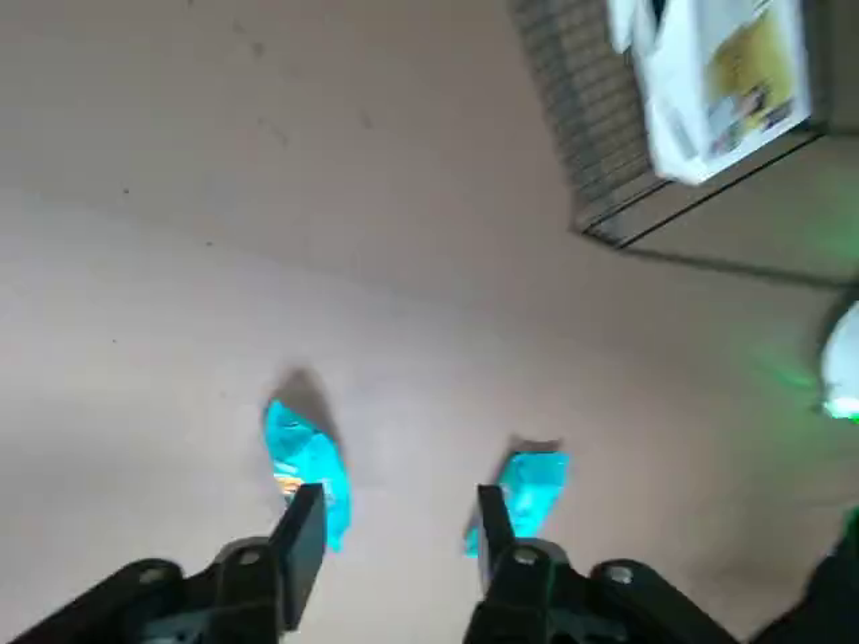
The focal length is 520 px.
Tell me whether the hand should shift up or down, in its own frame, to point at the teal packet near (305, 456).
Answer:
Move down.
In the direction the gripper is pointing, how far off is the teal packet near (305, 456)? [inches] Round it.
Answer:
About 8 in, forward only.
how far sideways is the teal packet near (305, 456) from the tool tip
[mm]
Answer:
Probably 81 mm left.
